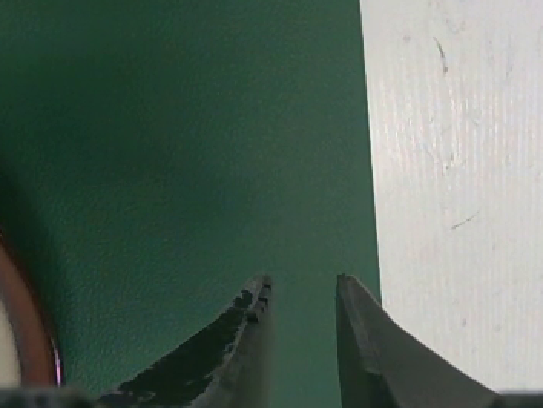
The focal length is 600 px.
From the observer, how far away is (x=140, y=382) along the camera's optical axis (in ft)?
0.267

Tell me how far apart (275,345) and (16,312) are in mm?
96

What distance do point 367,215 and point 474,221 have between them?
0.163 feet

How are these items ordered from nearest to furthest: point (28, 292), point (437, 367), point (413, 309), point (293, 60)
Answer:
point (437, 367) < point (28, 292) < point (293, 60) < point (413, 309)

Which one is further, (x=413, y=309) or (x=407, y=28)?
(x=413, y=309)

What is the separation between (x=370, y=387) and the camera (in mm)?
81

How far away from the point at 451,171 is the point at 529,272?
6.3 cm

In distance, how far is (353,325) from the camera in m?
0.110

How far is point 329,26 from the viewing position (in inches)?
8.57

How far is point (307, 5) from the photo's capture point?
215 mm

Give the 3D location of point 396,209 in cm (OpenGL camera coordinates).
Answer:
(5.1, -0.2, -23.9)

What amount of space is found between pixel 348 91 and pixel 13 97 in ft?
0.380

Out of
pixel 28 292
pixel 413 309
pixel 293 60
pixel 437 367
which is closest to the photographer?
pixel 437 367

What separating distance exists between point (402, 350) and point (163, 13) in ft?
0.499

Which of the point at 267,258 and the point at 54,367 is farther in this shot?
the point at 267,258

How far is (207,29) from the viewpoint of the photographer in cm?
20.9

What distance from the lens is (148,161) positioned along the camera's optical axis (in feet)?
0.700

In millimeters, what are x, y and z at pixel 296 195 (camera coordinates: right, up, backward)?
(10, 3, -228)

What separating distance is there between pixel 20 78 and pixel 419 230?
6.21 inches

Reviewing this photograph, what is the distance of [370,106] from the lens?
0.228 m

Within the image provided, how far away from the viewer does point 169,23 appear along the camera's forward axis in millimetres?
206

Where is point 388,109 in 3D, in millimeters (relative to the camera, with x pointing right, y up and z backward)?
(46, 36, -230)

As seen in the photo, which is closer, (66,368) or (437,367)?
(437,367)
